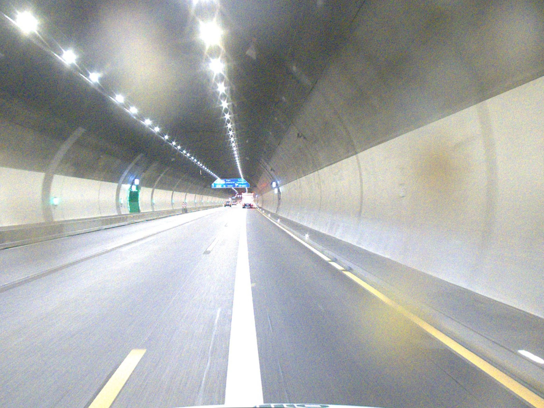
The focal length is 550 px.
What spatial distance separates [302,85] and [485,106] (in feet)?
38.7

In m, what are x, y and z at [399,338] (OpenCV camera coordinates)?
(1.45, 1.46, 6.28)

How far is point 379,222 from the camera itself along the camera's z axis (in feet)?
53.6

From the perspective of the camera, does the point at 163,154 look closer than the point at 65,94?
No

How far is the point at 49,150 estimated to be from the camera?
32783mm

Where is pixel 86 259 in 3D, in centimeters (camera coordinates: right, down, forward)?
(-470, 135, 1380)

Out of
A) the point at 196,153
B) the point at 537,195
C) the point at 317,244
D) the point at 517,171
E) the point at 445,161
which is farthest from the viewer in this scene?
the point at 196,153

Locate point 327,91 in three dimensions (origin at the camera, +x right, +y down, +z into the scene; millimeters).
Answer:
(1819, -3533, 18165)

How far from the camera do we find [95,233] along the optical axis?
2492cm

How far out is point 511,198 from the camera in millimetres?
8543

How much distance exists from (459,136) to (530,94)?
277 centimetres

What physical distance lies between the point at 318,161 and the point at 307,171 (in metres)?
5.70

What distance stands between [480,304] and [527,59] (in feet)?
10.8

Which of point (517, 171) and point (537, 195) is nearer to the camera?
point (537, 195)

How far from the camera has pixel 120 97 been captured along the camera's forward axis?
32852mm

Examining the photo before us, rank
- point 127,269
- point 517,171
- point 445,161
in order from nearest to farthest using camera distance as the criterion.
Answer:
point 517,171 < point 445,161 < point 127,269

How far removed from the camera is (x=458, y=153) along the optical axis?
10514 mm

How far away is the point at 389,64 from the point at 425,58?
1.88m

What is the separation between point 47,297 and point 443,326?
229 inches

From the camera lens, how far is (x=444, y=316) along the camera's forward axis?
23.8ft

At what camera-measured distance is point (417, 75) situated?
443 inches

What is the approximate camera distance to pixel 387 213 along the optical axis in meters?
15.6

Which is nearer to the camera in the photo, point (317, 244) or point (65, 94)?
point (317, 244)
